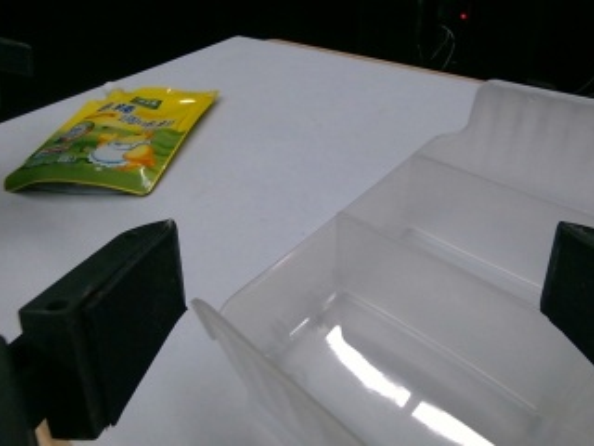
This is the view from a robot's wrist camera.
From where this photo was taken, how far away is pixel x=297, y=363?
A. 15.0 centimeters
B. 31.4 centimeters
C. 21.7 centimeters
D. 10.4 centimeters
C
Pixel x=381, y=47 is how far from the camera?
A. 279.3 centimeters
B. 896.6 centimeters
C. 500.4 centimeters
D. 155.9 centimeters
D
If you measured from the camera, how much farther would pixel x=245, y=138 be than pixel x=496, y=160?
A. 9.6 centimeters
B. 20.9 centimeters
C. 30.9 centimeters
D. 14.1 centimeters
D
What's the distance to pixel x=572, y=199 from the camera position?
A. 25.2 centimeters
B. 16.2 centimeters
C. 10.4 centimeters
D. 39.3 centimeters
A
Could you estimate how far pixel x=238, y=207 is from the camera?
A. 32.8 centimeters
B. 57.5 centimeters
A
